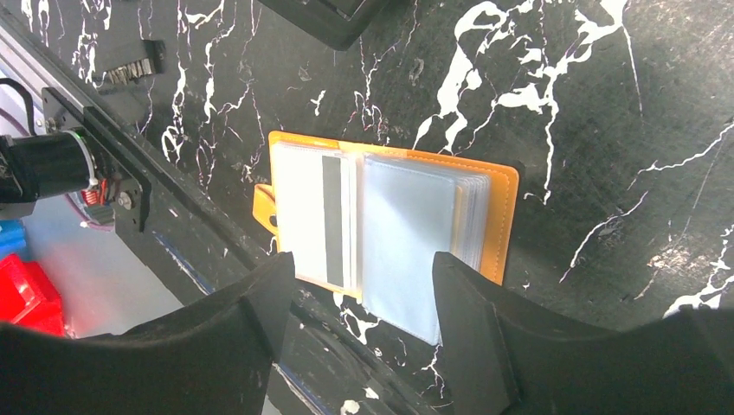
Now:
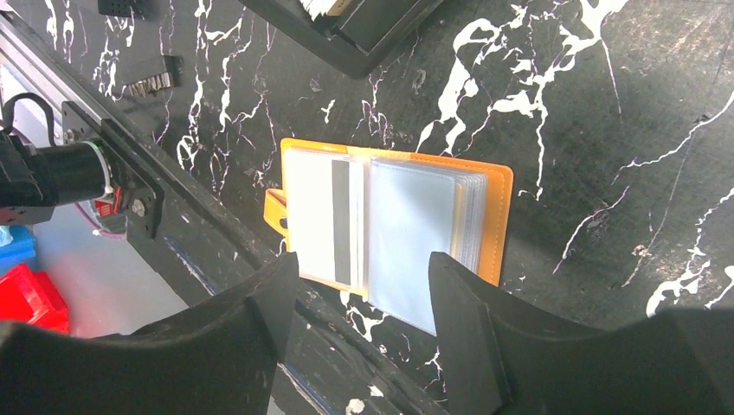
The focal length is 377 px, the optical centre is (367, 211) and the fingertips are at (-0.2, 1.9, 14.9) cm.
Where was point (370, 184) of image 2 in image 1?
[363, 183]
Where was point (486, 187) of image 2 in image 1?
[488, 189]
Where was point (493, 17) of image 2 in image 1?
[500, 0]
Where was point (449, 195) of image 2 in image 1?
[448, 198]
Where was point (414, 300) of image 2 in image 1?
[409, 306]
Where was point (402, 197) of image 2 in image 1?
[397, 198]
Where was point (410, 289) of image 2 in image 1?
[406, 294]
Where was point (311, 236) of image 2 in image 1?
[302, 235]
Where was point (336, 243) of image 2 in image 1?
[327, 243]
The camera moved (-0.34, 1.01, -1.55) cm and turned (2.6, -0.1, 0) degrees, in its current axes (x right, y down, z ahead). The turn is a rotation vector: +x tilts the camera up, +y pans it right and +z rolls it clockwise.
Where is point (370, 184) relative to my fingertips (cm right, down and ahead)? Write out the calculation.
In image 1: (363, 183)
Lens distortion: small
Corrected for the turn = (363, 183) rotated by (-2.6, 0.1, 0) degrees = (364, 200)
Shift in y = 200 - 184 = 16 px
Pixels from centre = 200 - 211 = -11 px
Depth = (focal length * move down - pixels from centre * move ahead) / shift = (377 * 1.01 - (-11) * (-1.55)) / 16 = (380.77 - 17.05) / 16 = 363.72 / 16 = 22.7 cm
Right of the camera = (x - centre x) * depth / focal length = (370 - 367) * 22.7 / 377 = 0.2 cm
Down from the camera = (y - centre y) * depth / focal length = (184 - 211) * 22.7 / 377 = -1.6 cm
From the fingertips = (right, down, depth) - fingertips = (0.2, -1.6, 22.7) - (-0.2, 1.9, 14.9) = (0.4, -3.5, 7.8) cm
Between the fingers? no
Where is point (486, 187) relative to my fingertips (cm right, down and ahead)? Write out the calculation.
In image 1: (488, 189)
Lens distortion: small
Corrected for the turn = (488, 189) rotated by (-2.6, 0.1, 0) degrees = (489, 206)
Shift in y = 206 - 187 = 19 px
Pixels from centre = 206 - 211 = -5 px
Depth = (focal length * move down - pixels from centre * move ahead) / shift = (377 * 1.01 - (-5) * (-1.55)) / 19 = (380.77 - 7.75) / 19 = 373.02 / 19 = 19.6 cm
Right of the camera = (x - centre x) * depth / focal length = (486 - 367) * 19.6 / 377 = 6.2 cm
Down from the camera = (y - centre y) * depth / focal length = (187 - 211) * 19.6 / 377 = -1.2 cm
From the fingertips = (right, down, depth) - fingertips = (6.2, -1.2, 19.6) - (-0.2, 1.9, 14.9) = (6.4, -3.1, 4.7) cm
Between the fingers? no
